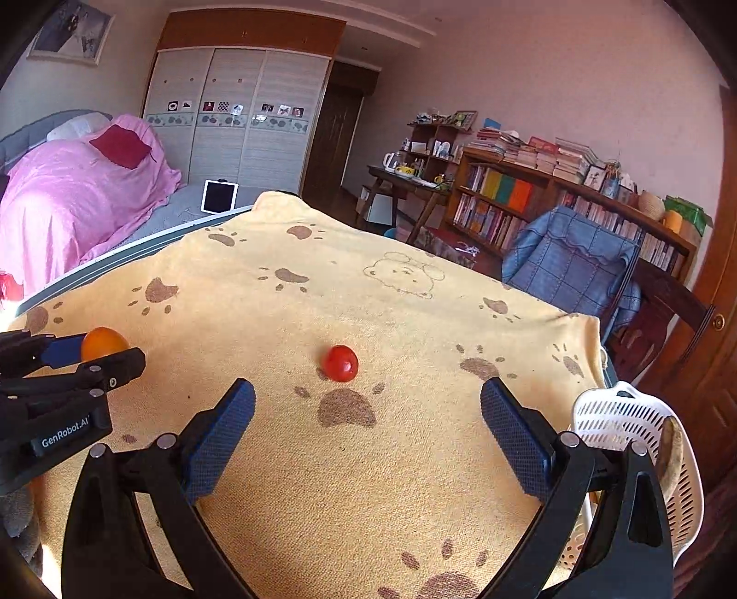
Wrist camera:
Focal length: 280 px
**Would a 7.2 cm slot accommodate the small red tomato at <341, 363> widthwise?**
yep

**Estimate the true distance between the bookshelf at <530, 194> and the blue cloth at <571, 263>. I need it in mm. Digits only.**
639

